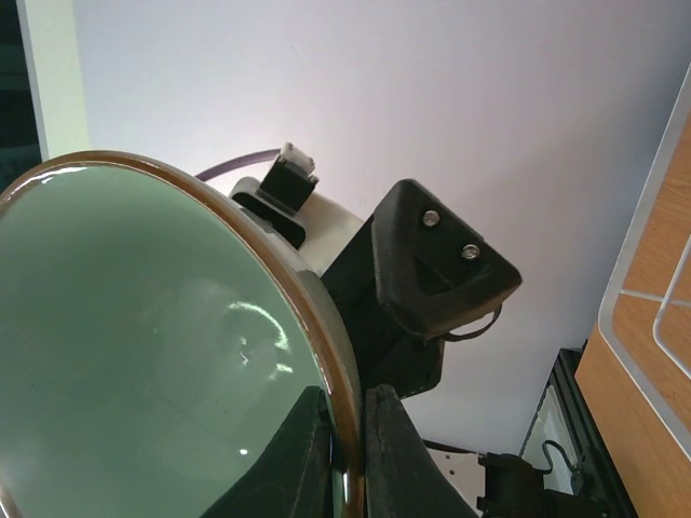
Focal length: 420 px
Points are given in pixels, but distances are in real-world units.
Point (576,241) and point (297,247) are 587mm apart.
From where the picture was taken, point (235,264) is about 118mm away.
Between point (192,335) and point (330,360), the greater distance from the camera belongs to point (192,335).
